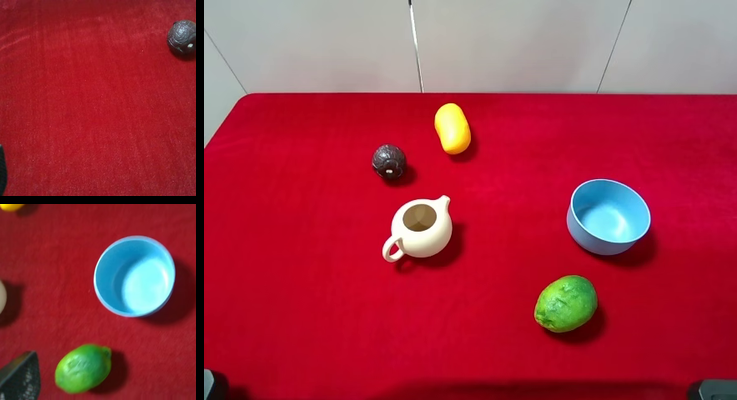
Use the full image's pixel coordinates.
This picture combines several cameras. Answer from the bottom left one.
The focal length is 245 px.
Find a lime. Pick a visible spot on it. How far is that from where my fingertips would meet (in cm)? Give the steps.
Where the fingertips would meet: pixel (135, 366), depth ~ 12.0 cm
Lime: pixel (83, 368), depth ~ 33.1 cm
Ahead = object depth - fingertip depth = 33.1 - 12.0 = 21.1 cm
Right of the fingertips ~ -6.2 cm
Down from the fingertips ~ 5.7 cm
Straight-line distance = sqrt(ahead**2 + right**2 + down**2) = sqrt(21.1**2 + (-6.2)**2 + 5.7**2) = 22.7 cm
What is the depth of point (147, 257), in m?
0.39
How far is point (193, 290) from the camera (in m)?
0.37
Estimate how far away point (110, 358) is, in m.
0.39
